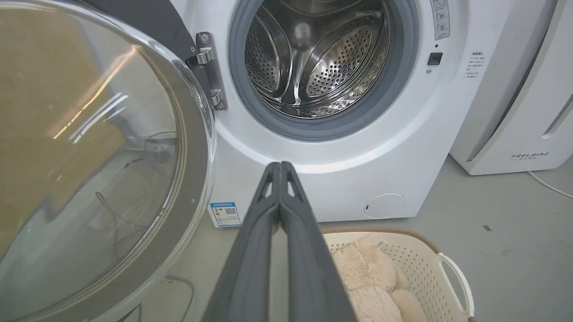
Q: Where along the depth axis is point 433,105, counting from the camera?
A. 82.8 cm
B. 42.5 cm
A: B. 42.5 cm
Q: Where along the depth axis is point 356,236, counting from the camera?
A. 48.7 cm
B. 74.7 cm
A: A. 48.7 cm
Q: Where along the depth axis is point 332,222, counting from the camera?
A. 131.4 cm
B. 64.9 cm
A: B. 64.9 cm
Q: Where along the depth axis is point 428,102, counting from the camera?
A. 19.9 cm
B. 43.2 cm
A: B. 43.2 cm
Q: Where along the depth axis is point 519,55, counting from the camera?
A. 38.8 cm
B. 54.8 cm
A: B. 54.8 cm
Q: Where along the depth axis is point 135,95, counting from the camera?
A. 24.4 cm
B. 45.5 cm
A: A. 24.4 cm
